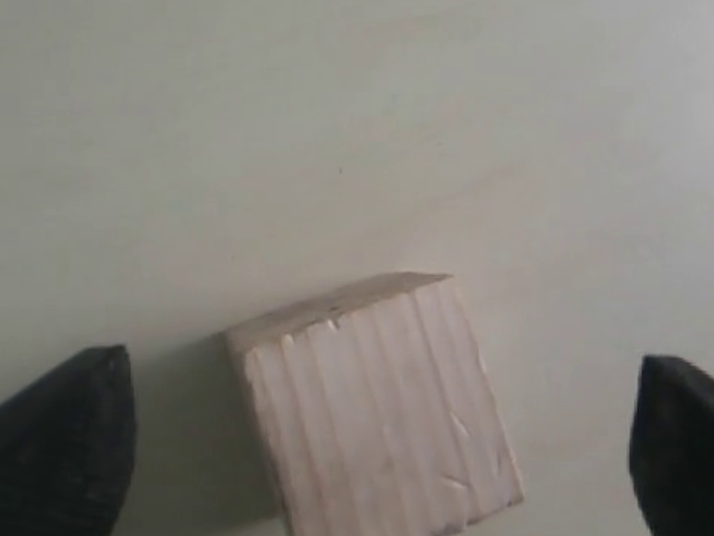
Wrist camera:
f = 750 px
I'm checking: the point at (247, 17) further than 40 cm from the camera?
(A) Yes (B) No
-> B
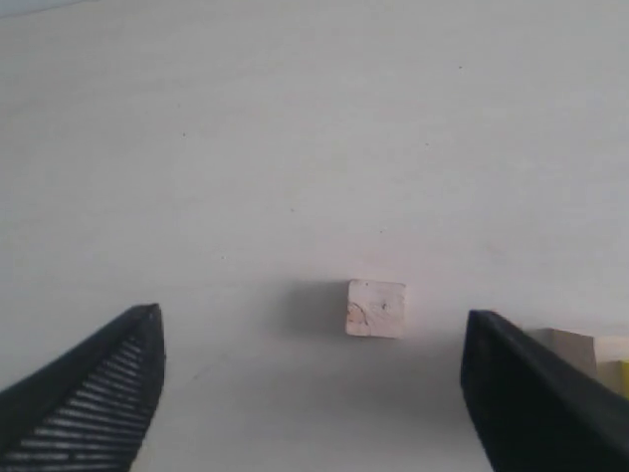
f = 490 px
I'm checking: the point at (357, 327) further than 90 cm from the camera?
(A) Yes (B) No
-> B
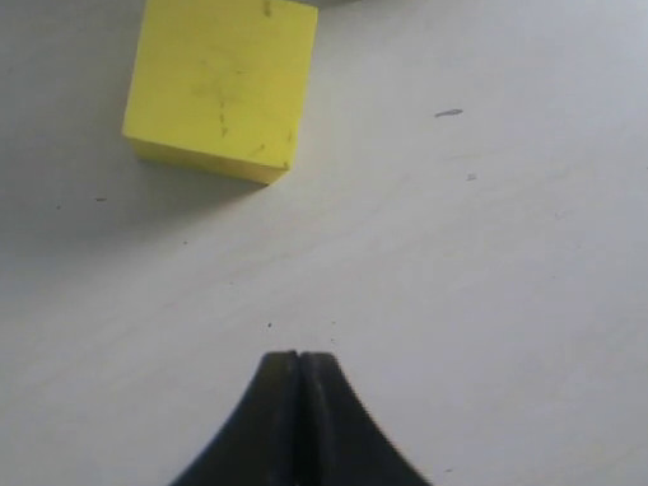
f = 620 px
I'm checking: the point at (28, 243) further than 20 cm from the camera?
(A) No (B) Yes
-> B
